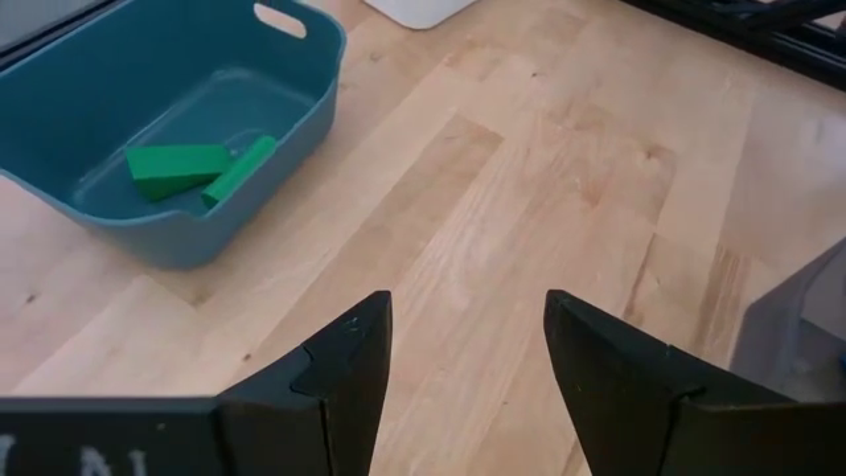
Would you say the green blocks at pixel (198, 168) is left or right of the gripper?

Left

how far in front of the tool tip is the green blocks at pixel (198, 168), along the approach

About 20.0 centimetres

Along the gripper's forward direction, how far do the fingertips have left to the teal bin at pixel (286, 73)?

About 27.6 centimetres

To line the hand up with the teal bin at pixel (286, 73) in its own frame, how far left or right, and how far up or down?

Left by 12.6 centimetres; up by 6.6 centimetres

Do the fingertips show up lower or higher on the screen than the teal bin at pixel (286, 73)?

Lower

